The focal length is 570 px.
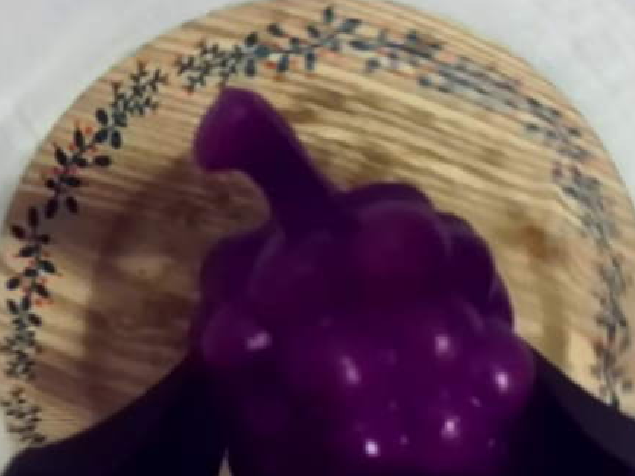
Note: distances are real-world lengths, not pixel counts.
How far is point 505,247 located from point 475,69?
0.083 metres

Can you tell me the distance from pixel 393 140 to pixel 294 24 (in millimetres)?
68

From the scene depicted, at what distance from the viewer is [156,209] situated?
24.3 centimetres

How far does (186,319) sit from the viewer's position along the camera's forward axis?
248 millimetres

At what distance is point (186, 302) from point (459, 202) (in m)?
0.131

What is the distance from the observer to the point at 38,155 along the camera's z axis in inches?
9.14

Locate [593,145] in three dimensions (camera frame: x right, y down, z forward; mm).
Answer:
(130, -44, 242)

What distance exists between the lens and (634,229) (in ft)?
0.807

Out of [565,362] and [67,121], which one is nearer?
[67,121]

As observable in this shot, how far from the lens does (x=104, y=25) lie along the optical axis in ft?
0.790

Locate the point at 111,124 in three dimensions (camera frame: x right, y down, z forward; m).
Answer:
(-0.091, -0.050, 0.234)

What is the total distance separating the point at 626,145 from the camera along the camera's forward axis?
0.837ft

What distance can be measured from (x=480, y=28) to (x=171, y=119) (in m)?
0.150

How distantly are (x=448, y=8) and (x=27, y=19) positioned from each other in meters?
0.207

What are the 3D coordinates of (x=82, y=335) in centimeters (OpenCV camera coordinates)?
(-10.9, 4.4, 24.2)

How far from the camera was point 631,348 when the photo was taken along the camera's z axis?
249mm

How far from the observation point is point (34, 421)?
9.44 inches

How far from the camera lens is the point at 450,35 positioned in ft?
0.775

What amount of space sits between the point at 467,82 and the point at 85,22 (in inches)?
7.15
